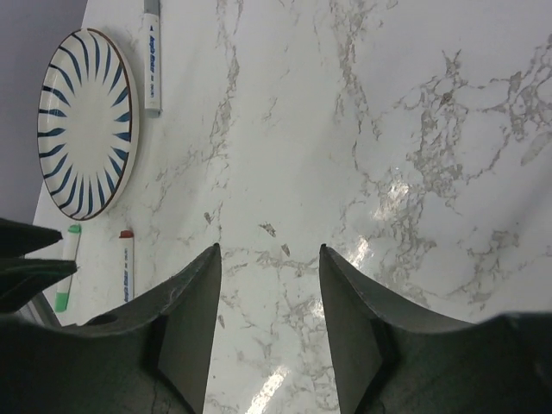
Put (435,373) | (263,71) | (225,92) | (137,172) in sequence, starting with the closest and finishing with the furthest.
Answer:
(435,373) → (263,71) → (225,92) → (137,172)

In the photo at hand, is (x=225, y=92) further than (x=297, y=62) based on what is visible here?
Yes

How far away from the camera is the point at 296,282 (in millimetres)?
235

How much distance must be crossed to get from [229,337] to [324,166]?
157 millimetres

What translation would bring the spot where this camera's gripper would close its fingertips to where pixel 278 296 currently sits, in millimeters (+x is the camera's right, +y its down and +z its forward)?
(5, 43, 95)

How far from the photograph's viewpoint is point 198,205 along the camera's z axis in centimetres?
28.7

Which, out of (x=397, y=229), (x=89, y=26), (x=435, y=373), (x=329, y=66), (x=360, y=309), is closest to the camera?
(x=435, y=373)

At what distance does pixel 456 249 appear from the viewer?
0.582 feet

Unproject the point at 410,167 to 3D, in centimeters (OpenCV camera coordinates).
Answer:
(7.7, -2.3, 19.0)

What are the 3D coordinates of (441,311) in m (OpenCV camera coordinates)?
(0.091, 0.057, 0.183)

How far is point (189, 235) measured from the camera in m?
0.29

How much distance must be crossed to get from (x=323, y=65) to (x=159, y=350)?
0.654 feet

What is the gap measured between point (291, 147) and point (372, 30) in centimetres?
8.6

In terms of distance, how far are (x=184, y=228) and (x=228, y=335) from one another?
3.89 inches

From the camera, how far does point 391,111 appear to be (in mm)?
194

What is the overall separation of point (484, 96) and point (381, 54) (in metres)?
0.06

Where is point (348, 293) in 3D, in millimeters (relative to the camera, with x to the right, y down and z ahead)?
(21, 24, 94)

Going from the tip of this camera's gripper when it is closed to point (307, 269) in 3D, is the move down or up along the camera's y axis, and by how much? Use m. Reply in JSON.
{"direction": "down", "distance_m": 0.021}

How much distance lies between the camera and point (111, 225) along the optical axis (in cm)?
36.6

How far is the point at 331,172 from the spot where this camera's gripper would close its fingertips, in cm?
8.9

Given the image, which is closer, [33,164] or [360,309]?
[360,309]

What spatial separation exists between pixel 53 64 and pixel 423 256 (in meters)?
0.44

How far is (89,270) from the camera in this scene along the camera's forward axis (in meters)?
0.40

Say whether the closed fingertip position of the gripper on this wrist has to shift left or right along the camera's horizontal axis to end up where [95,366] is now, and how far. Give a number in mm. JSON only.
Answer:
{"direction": "left", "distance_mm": 25}

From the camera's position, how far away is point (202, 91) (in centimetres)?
28.1

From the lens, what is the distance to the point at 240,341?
0.873 feet
